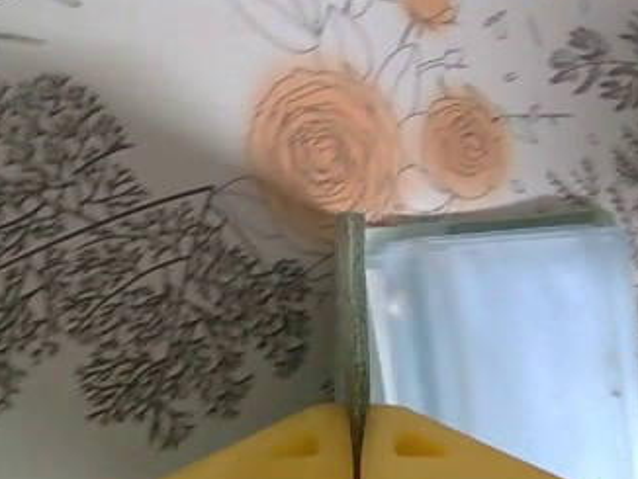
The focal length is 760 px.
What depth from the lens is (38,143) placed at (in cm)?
13.2

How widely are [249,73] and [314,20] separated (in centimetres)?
2.2

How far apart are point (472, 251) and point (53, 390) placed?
90 mm

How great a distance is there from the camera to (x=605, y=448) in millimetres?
174

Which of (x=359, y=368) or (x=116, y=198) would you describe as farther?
(x=116, y=198)

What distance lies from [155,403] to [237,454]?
63mm

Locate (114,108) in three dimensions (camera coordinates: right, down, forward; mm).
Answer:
(-38, -24, 140)

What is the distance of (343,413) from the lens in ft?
0.300

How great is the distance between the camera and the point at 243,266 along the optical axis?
151 millimetres

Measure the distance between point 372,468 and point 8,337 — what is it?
75mm

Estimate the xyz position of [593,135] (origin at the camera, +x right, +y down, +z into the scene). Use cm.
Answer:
(8.0, -3.0, 21.8)

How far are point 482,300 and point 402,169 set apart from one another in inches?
1.37

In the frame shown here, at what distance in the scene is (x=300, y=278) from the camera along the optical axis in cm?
15.8

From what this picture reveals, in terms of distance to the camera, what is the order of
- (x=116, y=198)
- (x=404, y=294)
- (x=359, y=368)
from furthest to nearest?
(x=404, y=294), (x=116, y=198), (x=359, y=368)

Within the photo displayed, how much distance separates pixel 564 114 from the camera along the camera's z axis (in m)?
0.212

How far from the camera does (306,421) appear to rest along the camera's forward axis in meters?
0.088

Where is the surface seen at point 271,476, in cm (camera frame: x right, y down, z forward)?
(-0.4, 2.2, 7.4)

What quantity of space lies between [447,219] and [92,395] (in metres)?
0.090

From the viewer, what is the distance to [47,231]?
0.431 feet

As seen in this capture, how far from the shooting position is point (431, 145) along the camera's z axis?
182mm

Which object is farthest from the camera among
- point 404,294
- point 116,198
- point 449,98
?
point 449,98

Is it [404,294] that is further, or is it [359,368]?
[404,294]

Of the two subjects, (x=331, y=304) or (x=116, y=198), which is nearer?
(x=116, y=198)
